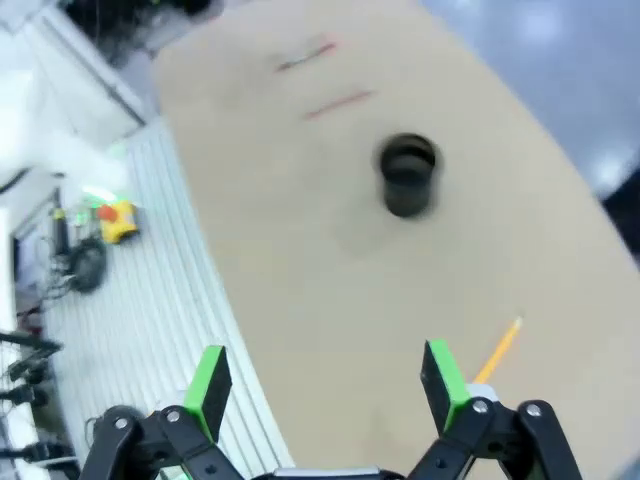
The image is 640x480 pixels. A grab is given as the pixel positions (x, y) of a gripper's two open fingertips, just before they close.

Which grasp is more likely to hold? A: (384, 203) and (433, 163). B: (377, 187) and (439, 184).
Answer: B

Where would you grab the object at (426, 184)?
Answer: [[377, 185], [438, 188]]

